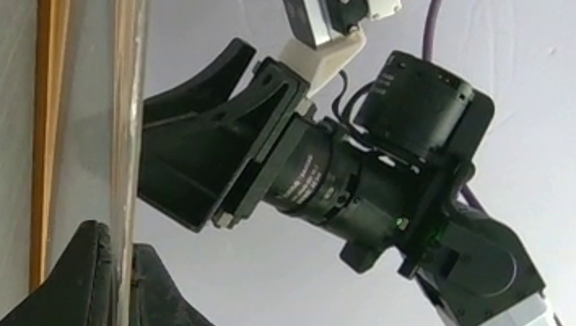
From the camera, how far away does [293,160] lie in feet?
1.367

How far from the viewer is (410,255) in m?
0.470

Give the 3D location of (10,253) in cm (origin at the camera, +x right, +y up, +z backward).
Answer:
(-13.3, -4.4, -32.0)

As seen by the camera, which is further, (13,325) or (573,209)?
(573,209)

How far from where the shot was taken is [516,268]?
0.467m

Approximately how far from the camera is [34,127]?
0.358 meters

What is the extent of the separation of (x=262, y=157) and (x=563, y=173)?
1.298ft

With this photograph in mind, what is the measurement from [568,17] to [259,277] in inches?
14.54

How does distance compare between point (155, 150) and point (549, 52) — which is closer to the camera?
point (155, 150)

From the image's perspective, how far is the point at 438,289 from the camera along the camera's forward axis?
0.466 meters

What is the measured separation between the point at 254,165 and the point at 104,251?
28.3 centimetres

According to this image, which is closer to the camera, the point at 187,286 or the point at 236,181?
the point at 236,181

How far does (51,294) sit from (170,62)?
0.488 metres

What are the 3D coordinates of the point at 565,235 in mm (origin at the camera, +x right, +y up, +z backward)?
(259, -70, -744)

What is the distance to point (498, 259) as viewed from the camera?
1.522ft

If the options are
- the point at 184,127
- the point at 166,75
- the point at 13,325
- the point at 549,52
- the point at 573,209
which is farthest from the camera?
the point at 573,209

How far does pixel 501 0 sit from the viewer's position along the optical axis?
585 millimetres

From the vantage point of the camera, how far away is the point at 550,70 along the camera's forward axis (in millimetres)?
629

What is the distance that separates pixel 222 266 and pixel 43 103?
402mm

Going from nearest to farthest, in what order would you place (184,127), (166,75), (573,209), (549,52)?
1. (184,127)
2. (166,75)
3. (549,52)
4. (573,209)

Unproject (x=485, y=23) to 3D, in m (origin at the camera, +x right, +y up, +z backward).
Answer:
(0.150, 0.109, -0.594)

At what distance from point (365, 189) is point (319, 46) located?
0.306 ft

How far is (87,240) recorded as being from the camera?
0.126 meters
